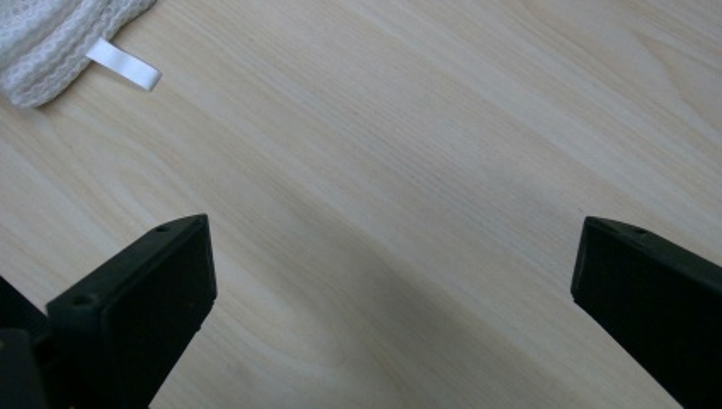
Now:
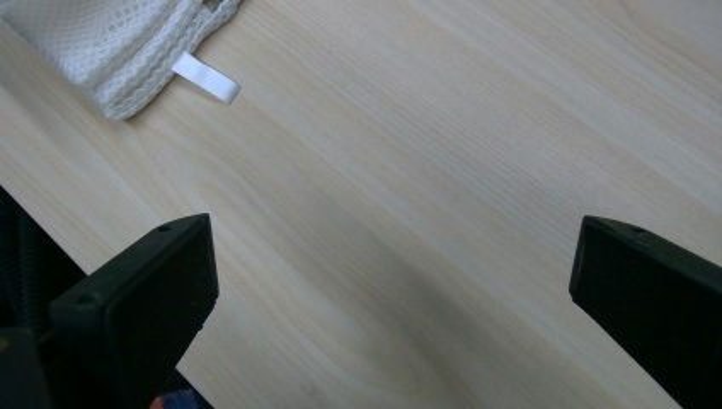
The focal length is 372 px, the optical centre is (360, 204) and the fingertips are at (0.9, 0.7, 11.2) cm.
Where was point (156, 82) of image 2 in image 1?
[70, 69]
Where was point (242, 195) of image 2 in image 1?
[165, 180]
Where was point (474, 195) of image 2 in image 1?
[392, 171]
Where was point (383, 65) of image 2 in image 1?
[303, 51]
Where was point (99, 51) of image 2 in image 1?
[2, 35]
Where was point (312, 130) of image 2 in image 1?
[234, 114]
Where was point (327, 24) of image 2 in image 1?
[248, 13]
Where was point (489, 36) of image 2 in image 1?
[402, 23]
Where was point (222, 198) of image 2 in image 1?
[144, 184]
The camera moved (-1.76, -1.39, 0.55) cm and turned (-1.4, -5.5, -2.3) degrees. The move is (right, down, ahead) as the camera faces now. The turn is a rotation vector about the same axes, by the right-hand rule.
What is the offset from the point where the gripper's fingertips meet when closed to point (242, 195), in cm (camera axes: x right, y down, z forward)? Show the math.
Same point in image 1: (165, 180)
Lens distortion: small
With the camera's turn undone = (165, 180) rotated by (1.4, 5.5, 2.3) degrees = (209, 165)
Parallax in x = 209 - 242 = -33 px
Pixels from centre = 209 - 360 = -151 px
Depth = (focal length × move right - pixels from centre × move ahead) / parallax = (372 × (-1.76) - (-151) × 0.55) / (-33) = (-654.72 - (-83.05)) / (-33) = -571.67 / (-33) = 17.3 cm
Right of the camera = (x - centre x) × depth / focal length = (242 - 360) × 17.3 / 372 = -5.5 cm
Down from the camera = (y - centre y) × depth / focal length = (195 - 204) × 17.3 / 372 = -0.4 cm
Offset = (right, down, depth) - fingertips = (-5.5, -0.4, 17.3) - (0.9, 0.7, 11.2) = (-6.4, -1.1, 6.1) cm
Would closing now pinch that exact spot? no
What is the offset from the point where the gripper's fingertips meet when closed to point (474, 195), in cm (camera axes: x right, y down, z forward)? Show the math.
Same point in image 1: (392, 171)
Lens distortion: small
With the camera's turn undone = (392, 171) rotated by (1.4, 5.5, 2.3) degrees = (430, 163)
Parallax in x = 430 - 474 = -44 px
Pixels from centre = 430 - 360 = 70 px
Depth = (focal length × move right - pixels from centre × move ahead) / parallax = (372 × (-1.76) - 70 × 0.55) / (-44) = (-654.72 - 38.5) / (-44) = -693.22 / (-44) = 15.8 cm
Right of the camera = (x - centre x) × depth / focal length = (474 - 360) × 15.8 / 372 = 4.8 cm
Down from the camera = (y - centre y) × depth / focal length = (195 - 204) × 15.8 / 372 = -0.4 cm
Offset = (right, down, depth) - fingertips = (4.8, -0.4, 15.8) - (0.9, 0.7, 11.2) = (3.9, -1.1, 4.6) cm
Would closing now pinch that exact spot? no
